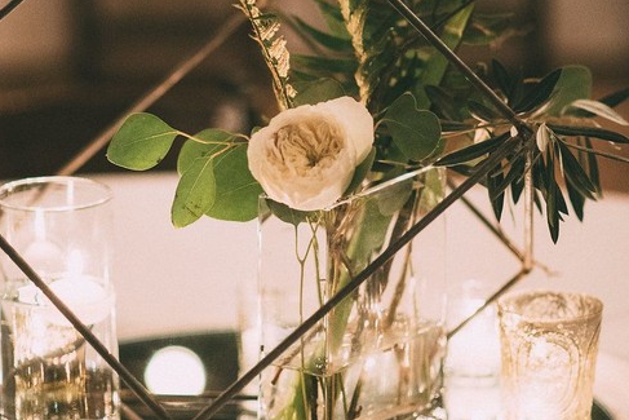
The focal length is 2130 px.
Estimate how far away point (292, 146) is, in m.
1.053
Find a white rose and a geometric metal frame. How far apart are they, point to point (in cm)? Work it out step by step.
White rose: at (311, 153), depth ≈ 105.2 cm
Geometric metal frame: at (129, 385), depth ≈ 111.7 cm
Gap in the image plane ≈ 15.4 cm
Depth gap = 111.7 − 105.2 = 6.5 cm
Distance = √(gap in the image plane² + depth gap²) = √(15.4² + 6.5²) = 16.7 cm
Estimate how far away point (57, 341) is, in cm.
117.5
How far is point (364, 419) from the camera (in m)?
1.143
